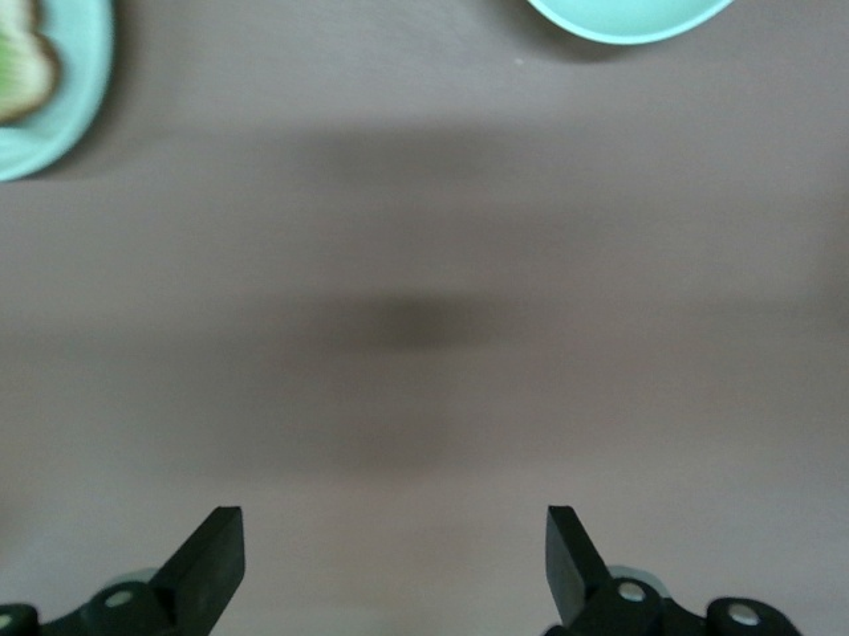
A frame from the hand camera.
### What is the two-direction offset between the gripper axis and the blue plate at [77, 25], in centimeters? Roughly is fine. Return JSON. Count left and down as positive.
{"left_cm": 17, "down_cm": -21}

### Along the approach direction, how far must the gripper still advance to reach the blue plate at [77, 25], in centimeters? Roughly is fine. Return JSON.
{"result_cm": 12}

